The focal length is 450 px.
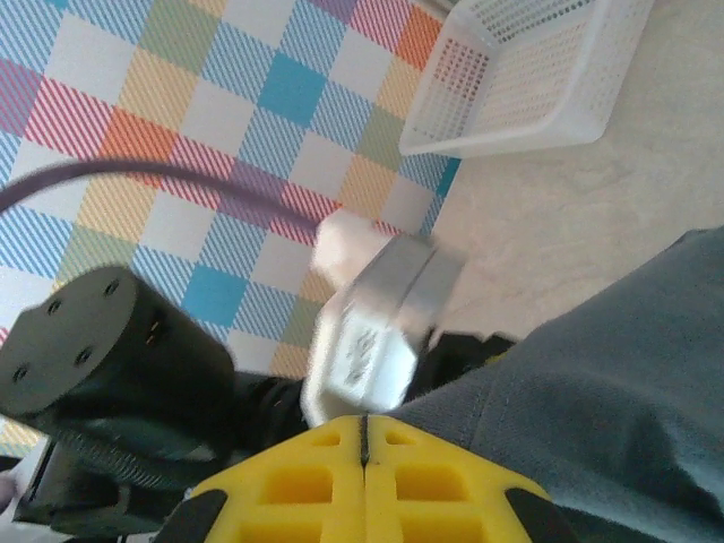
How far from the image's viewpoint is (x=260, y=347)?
758 mm

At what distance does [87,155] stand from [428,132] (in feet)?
1.663

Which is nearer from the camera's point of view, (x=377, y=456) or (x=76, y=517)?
(x=377, y=456)

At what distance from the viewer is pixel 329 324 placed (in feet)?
0.411

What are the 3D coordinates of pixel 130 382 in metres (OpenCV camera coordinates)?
(-0.070, 0.034, 0.137)

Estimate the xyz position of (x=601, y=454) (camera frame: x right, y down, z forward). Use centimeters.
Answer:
(6.0, 4.5, 10.8)

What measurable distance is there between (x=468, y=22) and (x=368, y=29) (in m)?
0.161

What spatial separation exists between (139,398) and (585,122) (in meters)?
0.494

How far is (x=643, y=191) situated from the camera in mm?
437

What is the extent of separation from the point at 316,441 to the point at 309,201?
26.55 inches

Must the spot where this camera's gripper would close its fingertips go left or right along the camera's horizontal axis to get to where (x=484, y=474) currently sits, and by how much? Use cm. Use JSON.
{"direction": "right", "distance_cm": 1.8}

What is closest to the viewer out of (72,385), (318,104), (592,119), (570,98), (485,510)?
(485,510)

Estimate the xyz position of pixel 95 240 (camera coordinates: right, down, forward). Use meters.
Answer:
(-0.372, -0.047, 0.629)

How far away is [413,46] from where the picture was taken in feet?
2.434

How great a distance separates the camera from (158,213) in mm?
652

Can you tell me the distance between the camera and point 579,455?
0.355 ft

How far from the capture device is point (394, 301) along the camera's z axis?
4.57 inches

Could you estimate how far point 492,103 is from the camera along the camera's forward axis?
0.710 meters

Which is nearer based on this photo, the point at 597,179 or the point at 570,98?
the point at 570,98

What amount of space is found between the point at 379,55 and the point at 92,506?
28.22 inches

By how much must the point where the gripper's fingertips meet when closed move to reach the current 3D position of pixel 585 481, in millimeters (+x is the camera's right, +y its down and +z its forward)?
(54, 15, 13)

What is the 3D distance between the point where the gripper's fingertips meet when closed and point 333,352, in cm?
3.8

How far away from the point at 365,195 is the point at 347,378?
0.658m

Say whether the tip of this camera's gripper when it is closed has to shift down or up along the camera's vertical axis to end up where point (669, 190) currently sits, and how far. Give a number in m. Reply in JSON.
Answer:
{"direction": "up", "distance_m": 0.113}

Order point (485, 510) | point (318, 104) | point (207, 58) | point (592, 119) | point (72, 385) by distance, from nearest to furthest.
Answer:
point (485, 510)
point (72, 385)
point (592, 119)
point (207, 58)
point (318, 104)

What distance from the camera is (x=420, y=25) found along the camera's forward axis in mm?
738

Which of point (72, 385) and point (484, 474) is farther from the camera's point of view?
point (72, 385)
